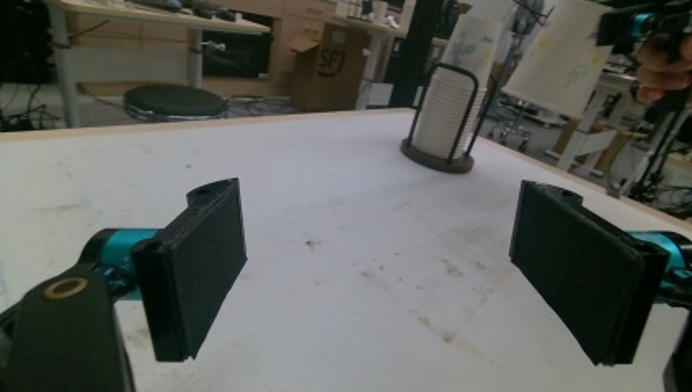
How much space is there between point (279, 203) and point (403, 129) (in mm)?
365

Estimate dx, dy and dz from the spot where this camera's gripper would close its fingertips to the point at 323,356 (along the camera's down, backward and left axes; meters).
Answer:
(0.080, -0.078, 0.022)

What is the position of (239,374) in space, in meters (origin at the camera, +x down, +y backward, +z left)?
(0.088, -0.173, 0.052)

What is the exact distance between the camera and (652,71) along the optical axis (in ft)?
1.055

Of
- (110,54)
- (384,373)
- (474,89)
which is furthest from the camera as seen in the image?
(110,54)

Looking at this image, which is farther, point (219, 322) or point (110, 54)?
point (110, 54)

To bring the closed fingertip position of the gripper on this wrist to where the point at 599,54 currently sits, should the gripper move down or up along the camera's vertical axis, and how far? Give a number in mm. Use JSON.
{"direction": "up", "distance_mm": 120}

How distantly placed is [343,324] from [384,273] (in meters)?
0.062

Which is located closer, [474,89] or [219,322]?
[219,322]

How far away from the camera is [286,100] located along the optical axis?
3.034 metres

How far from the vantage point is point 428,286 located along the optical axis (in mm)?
261

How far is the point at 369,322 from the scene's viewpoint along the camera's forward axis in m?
0.219

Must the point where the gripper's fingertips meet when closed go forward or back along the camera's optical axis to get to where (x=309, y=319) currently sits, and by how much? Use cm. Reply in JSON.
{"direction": "forward", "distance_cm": 9.8}

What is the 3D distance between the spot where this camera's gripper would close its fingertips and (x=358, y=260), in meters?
0.163

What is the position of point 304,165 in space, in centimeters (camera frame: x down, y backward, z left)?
(-3.4, -40.2, 4.7)

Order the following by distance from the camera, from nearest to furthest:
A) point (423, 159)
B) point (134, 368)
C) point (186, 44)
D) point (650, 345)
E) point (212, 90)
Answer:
point (134, 368), point (650, 345), point (423, 159), point (186, 44), point (212, 90)

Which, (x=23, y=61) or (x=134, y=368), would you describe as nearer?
(x=134, y=368)

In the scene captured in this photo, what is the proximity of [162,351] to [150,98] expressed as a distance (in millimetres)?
1257

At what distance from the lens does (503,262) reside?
313 mm

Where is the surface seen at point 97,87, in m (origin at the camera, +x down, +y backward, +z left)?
(-0.689, -2.231, 1.583)

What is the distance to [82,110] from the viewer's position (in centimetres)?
201.7

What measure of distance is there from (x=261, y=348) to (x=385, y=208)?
19.9cm

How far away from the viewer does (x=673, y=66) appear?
0.995ft

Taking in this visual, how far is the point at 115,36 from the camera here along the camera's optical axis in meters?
1.853

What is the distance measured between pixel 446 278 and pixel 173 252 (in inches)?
9.48

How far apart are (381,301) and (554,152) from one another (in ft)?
11.929

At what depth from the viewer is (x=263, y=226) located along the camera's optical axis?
0.931 feet
